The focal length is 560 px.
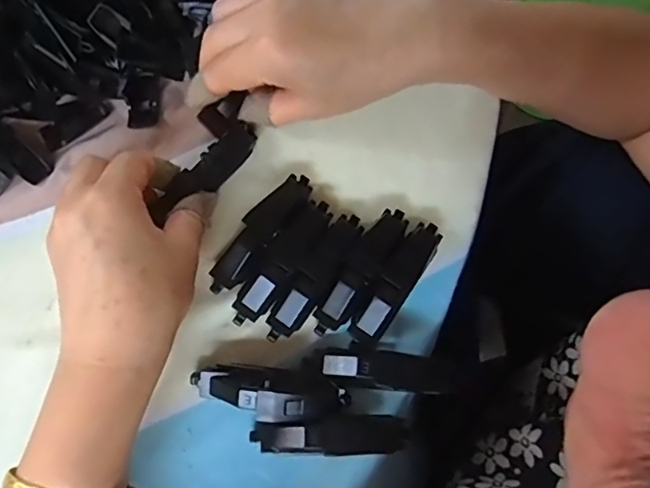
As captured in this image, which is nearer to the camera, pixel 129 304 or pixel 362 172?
pixel 129 304

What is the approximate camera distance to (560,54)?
0.997 ft

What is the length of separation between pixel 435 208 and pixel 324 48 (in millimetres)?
115

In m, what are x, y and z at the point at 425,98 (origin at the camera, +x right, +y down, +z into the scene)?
(0.061, -0.088, 0.341)

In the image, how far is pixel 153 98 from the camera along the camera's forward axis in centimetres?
34.4

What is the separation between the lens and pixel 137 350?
0.243m

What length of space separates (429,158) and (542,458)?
0.617ft

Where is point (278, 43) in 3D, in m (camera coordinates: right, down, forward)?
(-0.022, -0.097, 0.270)

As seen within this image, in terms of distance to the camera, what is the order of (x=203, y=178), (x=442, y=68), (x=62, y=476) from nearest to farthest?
(x=62, y=476) < (x=442, y=68) < (x=203, y=178)

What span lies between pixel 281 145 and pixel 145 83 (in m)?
0.094

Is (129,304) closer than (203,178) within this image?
Yes

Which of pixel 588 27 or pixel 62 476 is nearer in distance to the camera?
pixel 62 476

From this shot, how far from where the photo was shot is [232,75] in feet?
0.948

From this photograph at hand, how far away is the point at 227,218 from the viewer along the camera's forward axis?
32.6cm

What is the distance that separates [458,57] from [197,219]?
0.529ft

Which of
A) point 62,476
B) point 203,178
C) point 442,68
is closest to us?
point 62,476

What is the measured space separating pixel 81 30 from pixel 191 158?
101 millimetres

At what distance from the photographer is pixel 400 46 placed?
0.280m

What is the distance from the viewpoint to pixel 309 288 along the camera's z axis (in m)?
0.299

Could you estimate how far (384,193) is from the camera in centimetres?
33.2

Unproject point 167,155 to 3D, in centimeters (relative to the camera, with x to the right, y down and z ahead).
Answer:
(-9.6, -5.4, 34.1)

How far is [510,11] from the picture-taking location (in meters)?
0.297

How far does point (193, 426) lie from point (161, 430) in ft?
0.055
